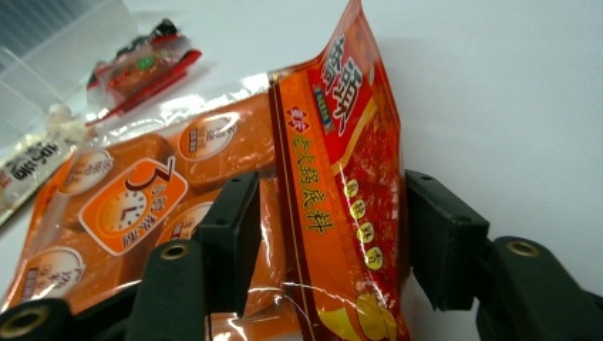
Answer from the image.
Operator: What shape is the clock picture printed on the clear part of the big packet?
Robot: Round
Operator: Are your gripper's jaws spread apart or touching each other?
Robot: Spread apart
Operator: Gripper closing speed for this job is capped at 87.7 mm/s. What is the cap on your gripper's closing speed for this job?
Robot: 87.7 mm/s
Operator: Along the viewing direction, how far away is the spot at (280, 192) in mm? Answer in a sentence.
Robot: The camera's distance to the spot at (280, 192) comes out to 140 millimetres.
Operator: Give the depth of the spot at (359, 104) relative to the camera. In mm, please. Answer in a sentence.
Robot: Measured from the camera, the spot at (359, 104) is 132 millimetres away.
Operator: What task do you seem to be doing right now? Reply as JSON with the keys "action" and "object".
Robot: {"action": "grasping", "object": "orange and red plastic food packet"}
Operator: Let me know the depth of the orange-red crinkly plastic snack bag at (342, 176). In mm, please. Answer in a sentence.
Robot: The camera's distance to the orange-red crinkly plastic snack bag at (342, 176) comes out to 142 millimetres.
